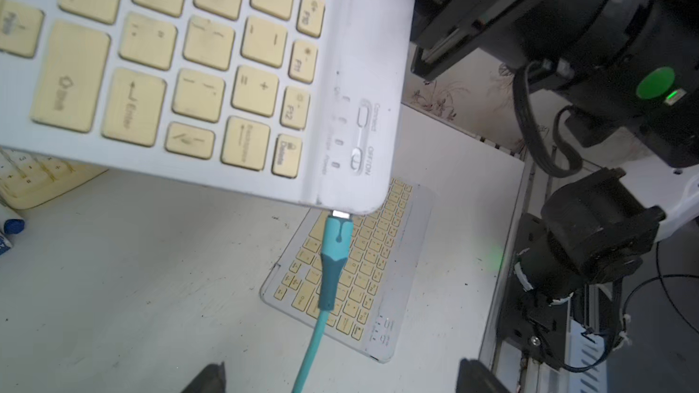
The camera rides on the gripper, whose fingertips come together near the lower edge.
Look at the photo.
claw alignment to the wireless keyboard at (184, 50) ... left: 5.0 centimetres and up: 8.2 centimetres
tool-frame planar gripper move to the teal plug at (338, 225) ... left: 0.2 centimetres and up: 2.8 centimetres
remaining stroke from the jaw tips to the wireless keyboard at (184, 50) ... 4.7 centimetres
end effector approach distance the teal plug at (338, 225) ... 3.7 centimetres
